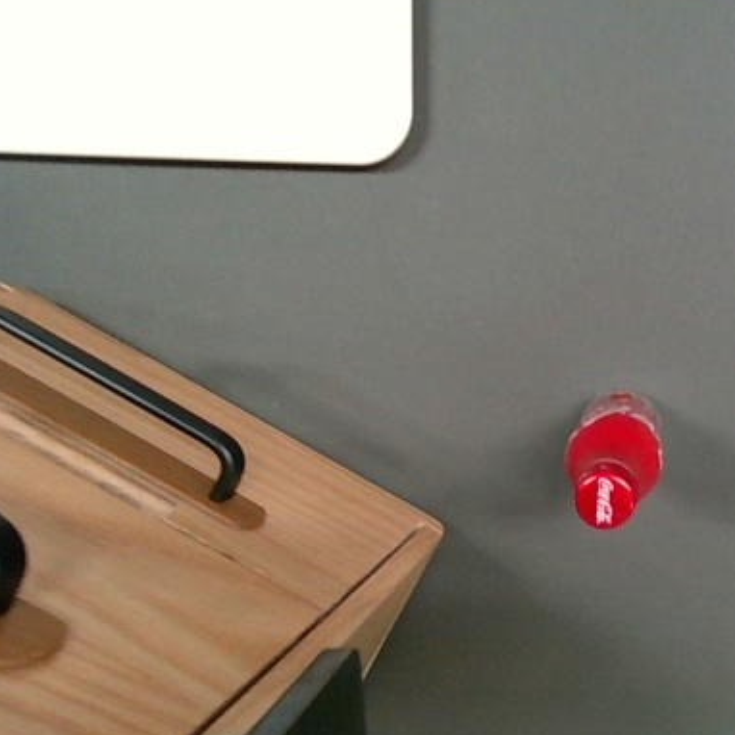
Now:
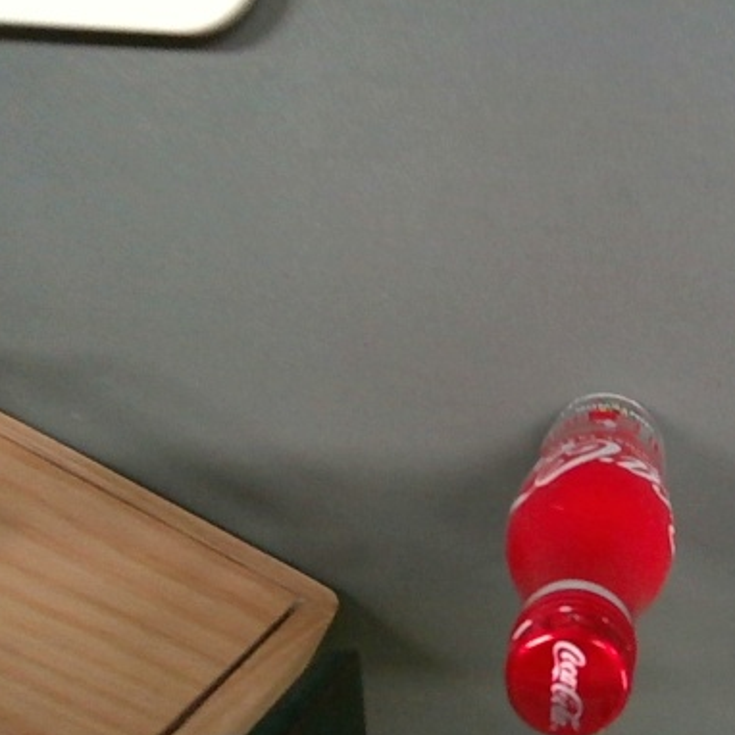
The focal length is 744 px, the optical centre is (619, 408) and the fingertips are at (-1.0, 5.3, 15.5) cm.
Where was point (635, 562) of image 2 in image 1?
[639, 462]
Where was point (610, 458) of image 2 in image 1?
[625, 412]
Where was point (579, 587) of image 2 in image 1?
[608, 461]
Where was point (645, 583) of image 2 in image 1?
[646, 473]
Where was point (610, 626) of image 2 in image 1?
[627, 476]
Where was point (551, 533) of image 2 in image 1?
[590, 443]
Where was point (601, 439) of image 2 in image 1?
[619, 404]
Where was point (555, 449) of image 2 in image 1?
[592, 411]
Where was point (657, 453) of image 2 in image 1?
[655, 420]
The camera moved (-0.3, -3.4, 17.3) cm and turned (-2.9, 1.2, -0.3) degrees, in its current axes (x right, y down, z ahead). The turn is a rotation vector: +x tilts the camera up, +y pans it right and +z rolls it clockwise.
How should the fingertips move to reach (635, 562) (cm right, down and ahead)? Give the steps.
In image 1: (639, 462)
Lens distortion: small
Without the rotation = (639, 462) rotated by (2.9, -1.2, 0.3) degrees = (623, 424)
Shift in y = 424 − 562 = -138 px
Pixels from centre = 424 − 408 = 16 px
Depth = (focal length × move down − pixels from centre × move ahead) ÷ shift = (744 × (-3.4) − 16 × 17.3) ÷ (-138) = (-2529.6 − 276.8) ÷ (-138) = -2806.4 ÷ (-138) = 20.3 cm
Right of the camera = (x − centre x) × depth ÷ focal length = (635 − 619) × 20.3 ÷ 744 = 0.4 cm
Down from the camera = (y − centre y) × depth ÷ focal length = (562 − 408) × 20.3 ÷ 744 = 4.2 cm
Offset = (right, down, depth) − fingertips = (0.4, 4.2, 20.3) − (-1.0, 5.3, 15.5) = (1.4, -1.1, 4.8) cm
Between the fingers? no
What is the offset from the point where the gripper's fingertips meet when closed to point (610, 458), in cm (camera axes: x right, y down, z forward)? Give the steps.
In image 1: (625, 412)
Lens distortion: small
Without the rotation = (625, 412) rotated by (2.9, -1.2, 0.3) degrees = (609, 374)
Shift in y = 374 − 458 = -84 px
Pixels from centre = 374 − 408 = -34 px
Depth = (focal length × move down − pixels from centre × move ahead) ÷ shift = (744 × (-3.4) − (-34) × 17.3) ÷ (-84) = (-2529.6 − (-588.2)) ÷ (-84) = -1941.4 ÷ (-84) = 23.1 cm
Right of the camera = (x − centre x) × depth ÷ focal length = (610 − 619) × 23.1 ÷ 744 = -0.3 cm
Down from the camera = (y − centre y) × depth ÷ focal length = (458 − 408) × 23.1 ÷ 744 = 1.6 cm
Offset = (right, down, depth) − fingertips = (-0.3, 1.6, 23.1) − (-1.0, 5.3, 15.5) = (0.7, -3.7, 7.6) cm
Between the fingers? no
